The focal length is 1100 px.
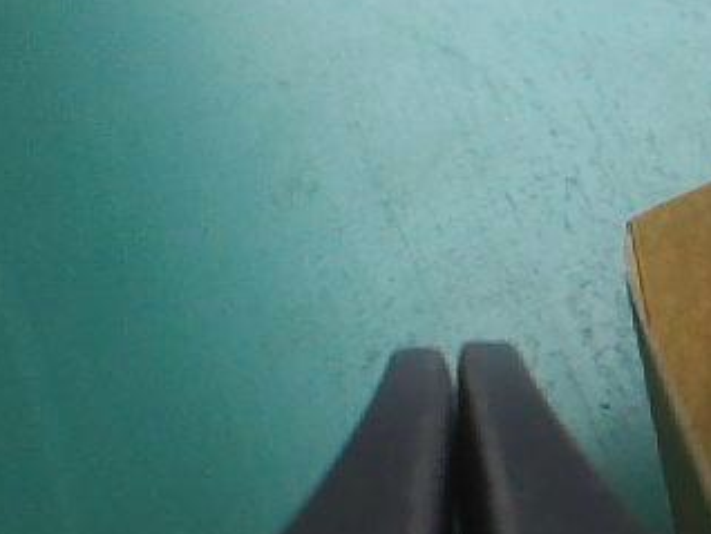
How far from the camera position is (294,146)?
471 mm

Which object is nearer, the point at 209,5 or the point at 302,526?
the point at 302,526

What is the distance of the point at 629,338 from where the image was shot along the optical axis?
1.393ft

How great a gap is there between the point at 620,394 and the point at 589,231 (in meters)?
0.067

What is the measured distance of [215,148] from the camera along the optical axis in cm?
47.5

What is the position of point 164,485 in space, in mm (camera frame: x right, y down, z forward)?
(-69, 79, 428)

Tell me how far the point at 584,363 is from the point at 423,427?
0.337m

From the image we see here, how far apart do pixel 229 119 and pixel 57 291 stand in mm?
99

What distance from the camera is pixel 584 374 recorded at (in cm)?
42.3

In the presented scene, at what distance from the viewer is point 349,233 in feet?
1.490

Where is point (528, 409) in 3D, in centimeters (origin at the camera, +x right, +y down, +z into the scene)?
(1.6, 1.3, 10.1)

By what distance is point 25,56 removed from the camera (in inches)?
19.80

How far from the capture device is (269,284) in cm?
45.0

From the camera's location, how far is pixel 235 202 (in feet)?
1.526

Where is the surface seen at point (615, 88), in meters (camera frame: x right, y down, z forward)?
(0.112, -0.076, 0.463)

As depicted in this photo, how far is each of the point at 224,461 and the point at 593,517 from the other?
13.96 inches

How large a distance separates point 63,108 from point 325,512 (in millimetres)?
432

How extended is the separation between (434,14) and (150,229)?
0.509 feet

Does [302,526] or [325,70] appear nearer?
[302,526]

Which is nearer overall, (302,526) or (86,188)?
(302,526)

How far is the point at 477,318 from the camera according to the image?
43.5cm
